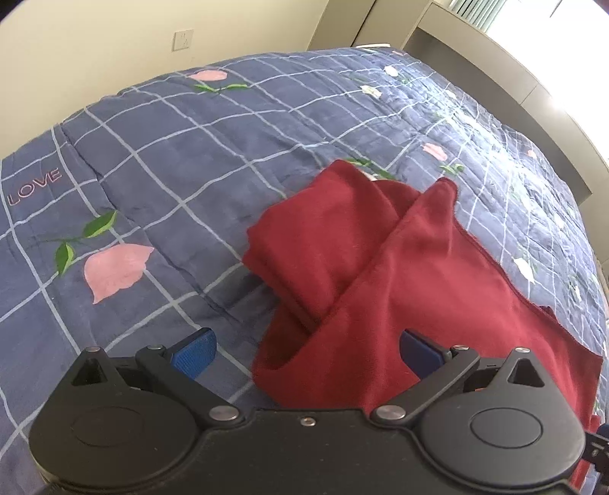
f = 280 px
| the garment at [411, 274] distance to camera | 8 inches |
